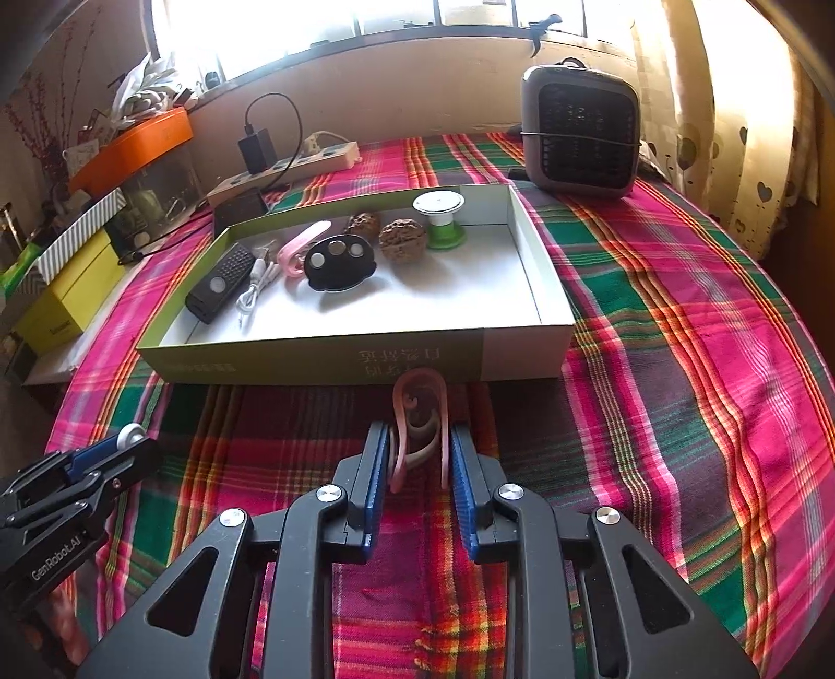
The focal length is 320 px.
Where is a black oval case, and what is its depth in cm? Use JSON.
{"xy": [340, 260], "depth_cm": 19.6}
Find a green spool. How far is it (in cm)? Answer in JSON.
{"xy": [444, 220], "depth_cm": 20.4}
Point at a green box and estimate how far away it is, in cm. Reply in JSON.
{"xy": [260, 360], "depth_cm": 13.9}
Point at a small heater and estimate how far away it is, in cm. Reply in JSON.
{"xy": [580, 140], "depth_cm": 21.3}
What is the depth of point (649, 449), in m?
0.109
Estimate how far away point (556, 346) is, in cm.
12.3
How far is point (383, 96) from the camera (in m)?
0.434
